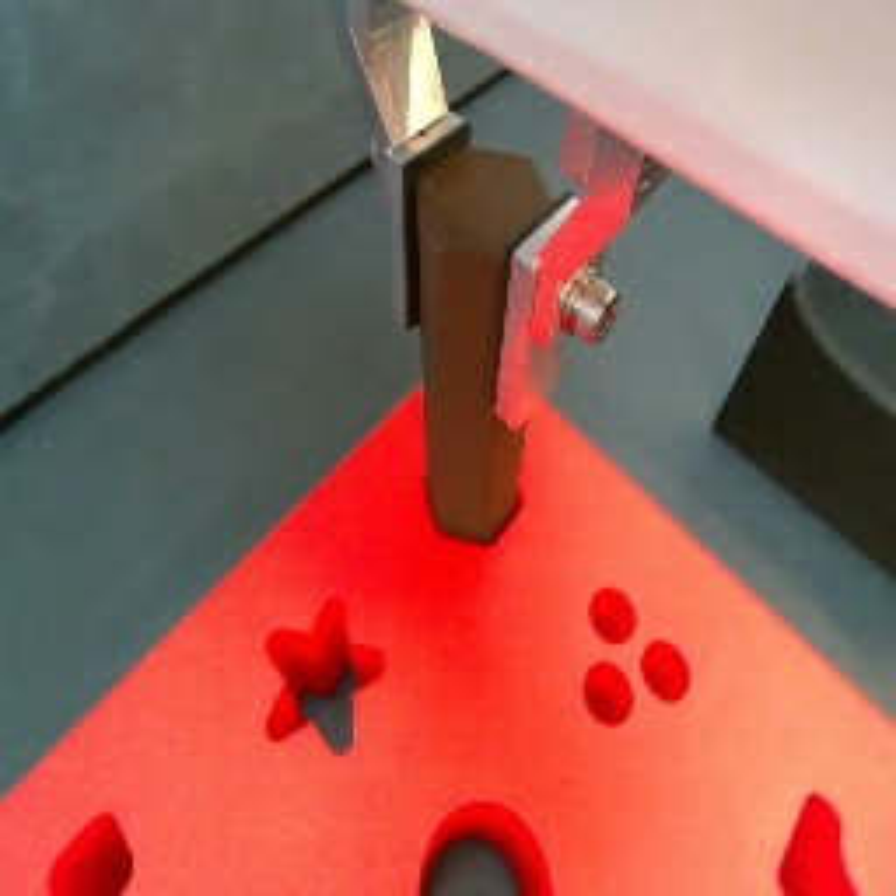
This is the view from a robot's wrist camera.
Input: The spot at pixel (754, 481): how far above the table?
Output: 0.0 centimetres
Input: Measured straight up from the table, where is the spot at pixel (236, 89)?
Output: 5.1 centimetres
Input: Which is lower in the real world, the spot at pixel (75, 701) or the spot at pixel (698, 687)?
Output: the spot at pixel (75, 701)
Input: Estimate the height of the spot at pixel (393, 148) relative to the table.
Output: 14.4 centimetres
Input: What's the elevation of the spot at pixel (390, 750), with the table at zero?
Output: 4.9 centimetres
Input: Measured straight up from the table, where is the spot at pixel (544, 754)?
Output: 4.9 centimetres
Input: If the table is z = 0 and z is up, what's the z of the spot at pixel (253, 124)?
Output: 3.8 centimetres
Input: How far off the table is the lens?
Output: 21.7 centimetres
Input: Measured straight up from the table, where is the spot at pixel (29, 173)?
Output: 5.8 centimetres
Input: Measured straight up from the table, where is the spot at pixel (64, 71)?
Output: 7.7 centimetres
